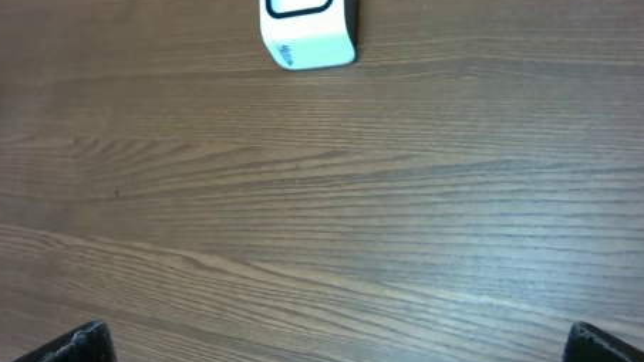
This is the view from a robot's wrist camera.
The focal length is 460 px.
* **measured distance the surface at (184, 71) to the surface at (171, 46):** 4.9 cm
* **the surface at (83, 318) camera depth:** 51.6 cm
* **farther from camera (the surface at (105, 230) vs the surface at (104, 347)):** the surface at (105, 230)
* **the surface at (83, 318) → the surface at (63, 83) length:** 33.2 cm
* **the surface at (164, 127) to the surface at (104, 347) straight line:** 49.2 cm
* **depth reading for the surface at (184, 71):** 57.0 cm
* **distance from camera to the surface at (164, 127):** 55.5 cm
